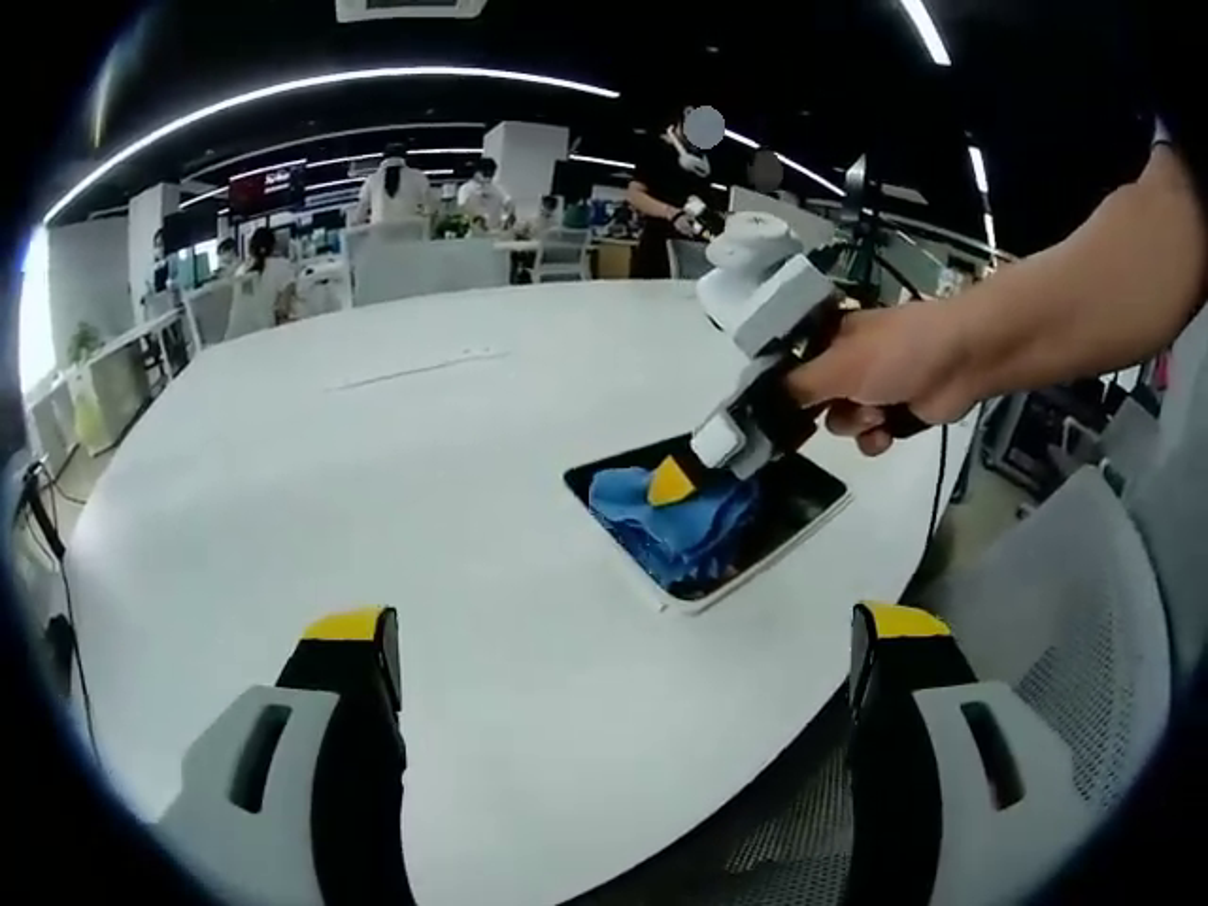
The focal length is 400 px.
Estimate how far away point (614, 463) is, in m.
0.371
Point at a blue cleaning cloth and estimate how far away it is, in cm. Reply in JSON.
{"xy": [686, 542], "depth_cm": 25.8}
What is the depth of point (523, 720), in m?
0.171
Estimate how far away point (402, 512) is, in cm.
29.8
